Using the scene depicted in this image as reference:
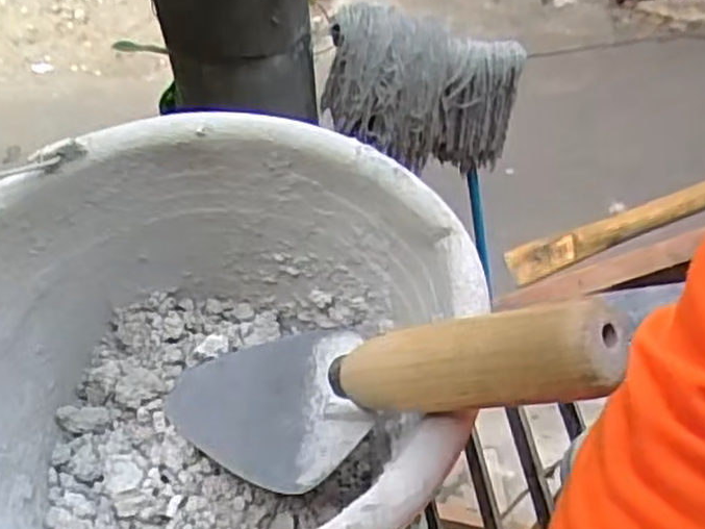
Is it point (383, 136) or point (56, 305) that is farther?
point (383, 136)

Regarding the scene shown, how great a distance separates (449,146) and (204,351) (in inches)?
39.50

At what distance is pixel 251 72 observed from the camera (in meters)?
1.25

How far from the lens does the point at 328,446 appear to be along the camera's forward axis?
1.309 ft

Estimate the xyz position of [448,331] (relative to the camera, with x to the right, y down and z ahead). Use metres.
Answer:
(0.036, 0.025, 0.301)

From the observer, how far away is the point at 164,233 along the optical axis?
1.526ft

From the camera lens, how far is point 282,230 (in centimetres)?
46.6

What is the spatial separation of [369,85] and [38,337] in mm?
906

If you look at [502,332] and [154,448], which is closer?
[502,332]

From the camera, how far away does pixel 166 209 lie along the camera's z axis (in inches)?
17.78

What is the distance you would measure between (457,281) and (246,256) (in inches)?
6.42

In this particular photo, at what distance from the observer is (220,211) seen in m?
0.46

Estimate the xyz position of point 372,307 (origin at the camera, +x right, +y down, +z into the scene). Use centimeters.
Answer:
(1.1, 2.5, 46.2)

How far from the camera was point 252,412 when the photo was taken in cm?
44.3

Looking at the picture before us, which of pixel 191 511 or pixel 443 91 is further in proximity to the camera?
pixel 443 91

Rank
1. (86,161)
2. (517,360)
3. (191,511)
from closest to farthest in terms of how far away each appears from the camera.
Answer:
1. (517,360)
2. (86,161)
3. (191,511)

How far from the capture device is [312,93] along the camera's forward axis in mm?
1356

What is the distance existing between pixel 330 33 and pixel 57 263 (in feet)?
2.98

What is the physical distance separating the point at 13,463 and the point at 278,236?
0.20 metres

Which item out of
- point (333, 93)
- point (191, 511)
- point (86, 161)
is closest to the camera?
point (86, 161)

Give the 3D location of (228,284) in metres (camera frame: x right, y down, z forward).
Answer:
(-0.081, 0.013, 0.509)

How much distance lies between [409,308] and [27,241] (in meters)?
0.21

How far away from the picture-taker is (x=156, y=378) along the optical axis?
49.0cm
